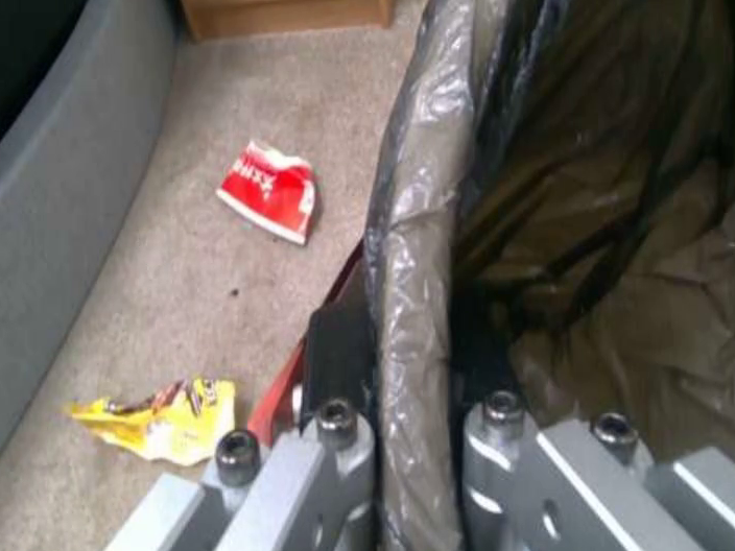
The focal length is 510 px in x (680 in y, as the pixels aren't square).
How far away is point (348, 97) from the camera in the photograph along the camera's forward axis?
0.936 m

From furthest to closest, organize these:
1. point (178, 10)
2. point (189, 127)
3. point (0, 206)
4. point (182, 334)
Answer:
point (178, 10)
point (189, 127)
point (182, 334)
point (0, 206)

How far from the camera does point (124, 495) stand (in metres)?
0.622

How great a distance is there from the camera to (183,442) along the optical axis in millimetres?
640

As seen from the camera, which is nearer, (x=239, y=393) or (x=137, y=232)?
(x=239, y=393)

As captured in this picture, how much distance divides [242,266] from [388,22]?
507 mm

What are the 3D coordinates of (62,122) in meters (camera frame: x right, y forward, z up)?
(-0.423, 0.697, 0.159)

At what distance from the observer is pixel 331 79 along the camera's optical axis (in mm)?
975

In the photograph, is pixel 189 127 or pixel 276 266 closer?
pixel 276 266

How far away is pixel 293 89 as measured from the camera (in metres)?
0.979

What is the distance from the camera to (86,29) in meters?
0.768

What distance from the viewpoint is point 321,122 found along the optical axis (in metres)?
0.913

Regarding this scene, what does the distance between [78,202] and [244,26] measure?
51.0cm

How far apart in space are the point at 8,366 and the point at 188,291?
0.780 feet

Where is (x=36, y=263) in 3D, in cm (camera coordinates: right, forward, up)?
(-44.1, 66.8, 1.2)

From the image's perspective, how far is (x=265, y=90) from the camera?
99.0 cm

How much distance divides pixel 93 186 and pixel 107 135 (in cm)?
6.9

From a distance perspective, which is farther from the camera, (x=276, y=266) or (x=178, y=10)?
(x=178, y=10)

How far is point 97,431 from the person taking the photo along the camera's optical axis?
0.640 m

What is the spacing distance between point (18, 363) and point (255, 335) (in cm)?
30.9

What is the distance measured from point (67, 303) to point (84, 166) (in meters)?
0.152

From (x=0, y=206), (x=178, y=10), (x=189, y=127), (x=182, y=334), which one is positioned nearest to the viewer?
(x=0, y=206)

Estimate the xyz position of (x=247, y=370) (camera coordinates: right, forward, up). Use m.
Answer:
(-0.159, 0.684, -0.096)
